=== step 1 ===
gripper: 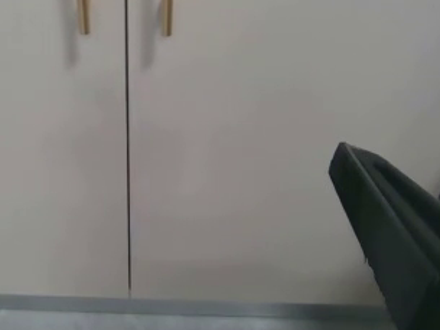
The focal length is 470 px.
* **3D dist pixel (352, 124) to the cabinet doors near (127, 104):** 26.1 centimetres
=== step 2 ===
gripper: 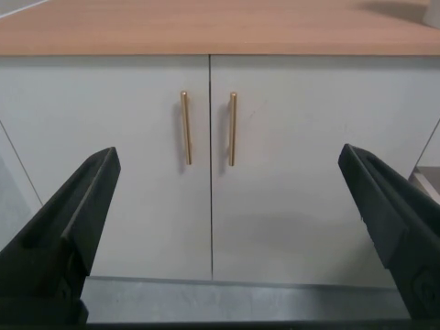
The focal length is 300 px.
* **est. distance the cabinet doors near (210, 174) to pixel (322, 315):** 59.7 centimetres
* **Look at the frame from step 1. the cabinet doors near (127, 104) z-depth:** 53.2 centimetres
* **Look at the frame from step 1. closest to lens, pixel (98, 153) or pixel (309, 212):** pixel (98, 153)
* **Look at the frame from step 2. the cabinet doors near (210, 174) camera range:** 61.4 centimetres
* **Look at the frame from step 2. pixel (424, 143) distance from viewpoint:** 55.8 centimetres
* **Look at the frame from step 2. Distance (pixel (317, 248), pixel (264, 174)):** 28.6 centimetres
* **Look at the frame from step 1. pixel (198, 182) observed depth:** 61.0 centimetres
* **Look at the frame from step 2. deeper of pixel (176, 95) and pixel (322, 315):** pixel (322, 315)
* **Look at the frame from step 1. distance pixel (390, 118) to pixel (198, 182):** 23.3 centimetres
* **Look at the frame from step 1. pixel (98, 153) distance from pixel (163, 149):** 8.0 centimetres
